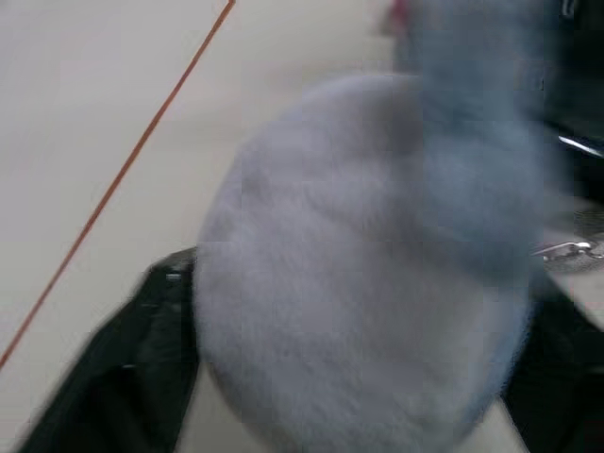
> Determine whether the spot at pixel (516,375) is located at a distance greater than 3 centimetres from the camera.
yes
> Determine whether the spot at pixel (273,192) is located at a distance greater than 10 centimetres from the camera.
no
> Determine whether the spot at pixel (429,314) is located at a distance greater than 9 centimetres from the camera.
no
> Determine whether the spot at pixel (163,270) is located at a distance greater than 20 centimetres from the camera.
no
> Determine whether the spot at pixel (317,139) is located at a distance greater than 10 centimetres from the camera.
no
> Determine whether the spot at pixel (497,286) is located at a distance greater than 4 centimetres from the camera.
yes
